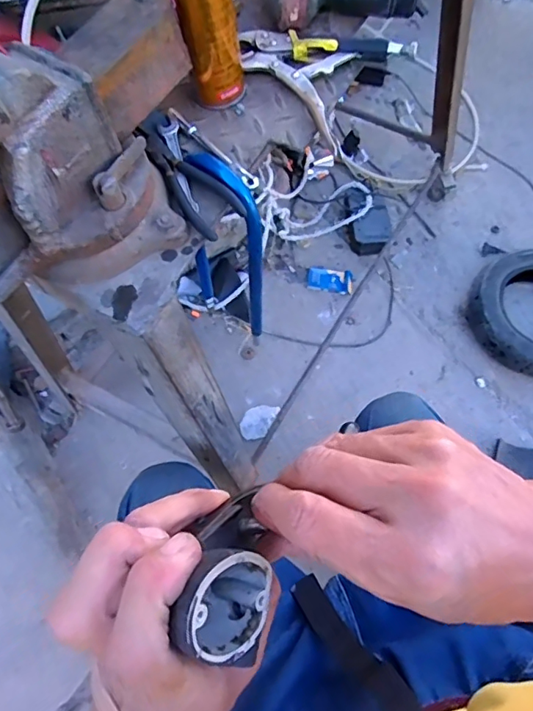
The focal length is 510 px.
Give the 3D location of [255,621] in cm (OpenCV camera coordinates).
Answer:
(-0.5, 11.5, 22.2)

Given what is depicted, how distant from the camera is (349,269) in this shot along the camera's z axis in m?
1.25

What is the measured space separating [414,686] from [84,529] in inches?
30.69

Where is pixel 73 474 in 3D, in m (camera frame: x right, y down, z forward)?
(-0.410, 0.252, 1.088)

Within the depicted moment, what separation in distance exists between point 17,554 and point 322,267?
89.5cm

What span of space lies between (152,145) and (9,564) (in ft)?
2.70

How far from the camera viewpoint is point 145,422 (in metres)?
0.94

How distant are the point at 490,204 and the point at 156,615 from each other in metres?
1.38

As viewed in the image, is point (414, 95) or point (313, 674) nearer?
point (313, 674)

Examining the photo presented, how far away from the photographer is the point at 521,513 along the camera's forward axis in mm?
221

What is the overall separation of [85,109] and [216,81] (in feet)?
0.58

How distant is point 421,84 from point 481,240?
0.49m

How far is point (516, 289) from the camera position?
1217 mm

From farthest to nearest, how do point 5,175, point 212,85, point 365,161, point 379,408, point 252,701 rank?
1. point 365,161
2. point 379,408
3. point 212,85
4. point 252,701
5. point 5,175

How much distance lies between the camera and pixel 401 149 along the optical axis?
54.31 inches

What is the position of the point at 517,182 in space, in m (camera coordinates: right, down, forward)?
(0.650, -0.447, 1.322)

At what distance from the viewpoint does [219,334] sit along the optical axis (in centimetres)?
120.2

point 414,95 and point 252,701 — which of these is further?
point 414,95

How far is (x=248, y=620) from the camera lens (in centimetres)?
22.3

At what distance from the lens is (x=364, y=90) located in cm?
143.6

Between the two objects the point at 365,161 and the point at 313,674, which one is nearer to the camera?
the point at 313,674

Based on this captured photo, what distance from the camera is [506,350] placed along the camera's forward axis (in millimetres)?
1120

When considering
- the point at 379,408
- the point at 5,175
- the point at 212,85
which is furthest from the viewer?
the point at 379,408
